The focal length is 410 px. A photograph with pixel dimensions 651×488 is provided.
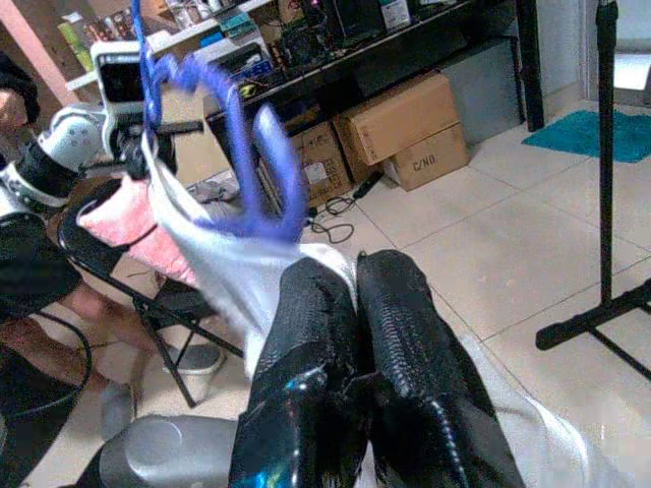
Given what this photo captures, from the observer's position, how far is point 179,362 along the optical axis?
1.23 metres

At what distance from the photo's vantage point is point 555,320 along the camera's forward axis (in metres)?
1.04

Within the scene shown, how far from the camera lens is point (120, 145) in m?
0.37

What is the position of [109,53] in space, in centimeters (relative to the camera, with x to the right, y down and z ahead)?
(-17.9, -15.6, 34.1)

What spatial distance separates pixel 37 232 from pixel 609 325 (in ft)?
3.80

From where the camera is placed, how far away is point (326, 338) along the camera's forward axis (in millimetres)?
64

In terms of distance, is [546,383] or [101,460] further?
[546,383]

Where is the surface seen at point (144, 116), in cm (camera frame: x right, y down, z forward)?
(-14.6, -10.1, 33.3)

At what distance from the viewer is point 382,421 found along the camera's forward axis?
62 millimetres

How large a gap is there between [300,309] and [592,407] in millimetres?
1042

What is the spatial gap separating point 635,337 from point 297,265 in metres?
1.14

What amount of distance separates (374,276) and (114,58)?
357 mm

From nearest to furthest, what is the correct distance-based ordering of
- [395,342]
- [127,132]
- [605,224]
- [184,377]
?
[395,342] < [127,132] < [605,224] < [184,377]

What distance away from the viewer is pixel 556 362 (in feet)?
3.15

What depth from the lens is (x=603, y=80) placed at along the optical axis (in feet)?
2.47

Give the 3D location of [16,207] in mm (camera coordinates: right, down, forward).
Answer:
(-312, -33, 416)

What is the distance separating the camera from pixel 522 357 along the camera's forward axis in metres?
1.00

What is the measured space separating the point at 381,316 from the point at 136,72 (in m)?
0.37

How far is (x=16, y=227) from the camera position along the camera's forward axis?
1.376 feet

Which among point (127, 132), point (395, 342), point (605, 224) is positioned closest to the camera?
point (395, 342)

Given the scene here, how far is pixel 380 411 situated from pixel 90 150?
447 millimetres

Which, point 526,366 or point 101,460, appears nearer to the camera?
point 101,460

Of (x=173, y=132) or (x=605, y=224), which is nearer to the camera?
(x=173, y=132)
